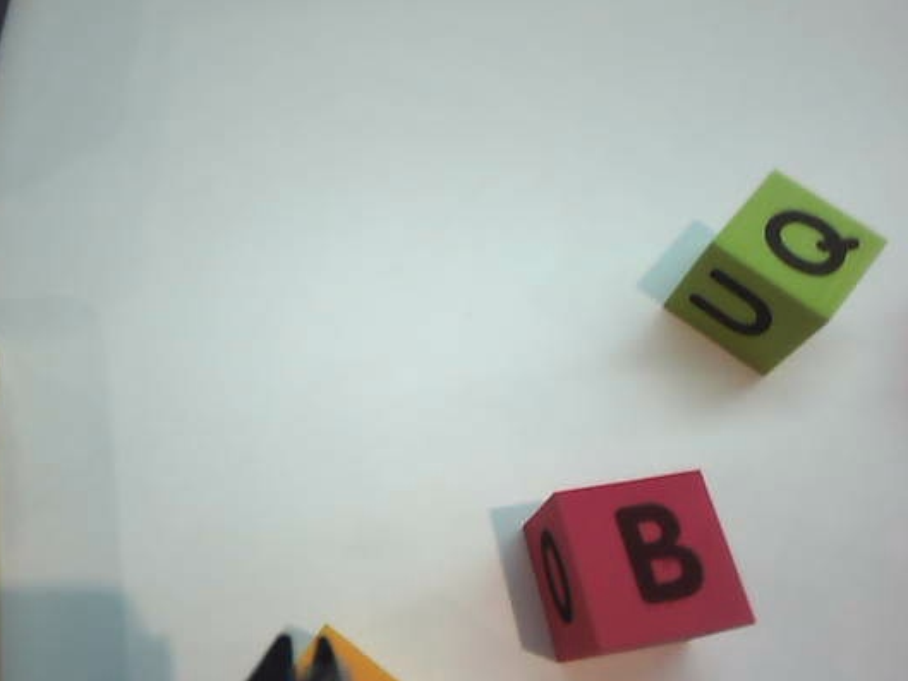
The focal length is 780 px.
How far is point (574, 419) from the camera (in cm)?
31.9
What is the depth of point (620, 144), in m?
0.384
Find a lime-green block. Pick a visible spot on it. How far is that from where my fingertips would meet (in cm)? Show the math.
Where the fingertips would meet: pixel (300, 667), depth ≈ 9.5 cm
Lime-green block: pixel (723, 301), depth ≈ 31.6 cm
Ahead = object depth - fingertip depth = 31.6 - 9.5 = 22.1 cm
Right of the fingertips ≈ 14.9 cm
Down from the fingertips ≈ -6.0 cm
Straight-line distance = sqrt(ahead^2 + right^2 + down^2) = sqrt(22.1^2 + 14.9^2 + (-6.0)^2) = 27.3 cm
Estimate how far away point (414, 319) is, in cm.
33.6
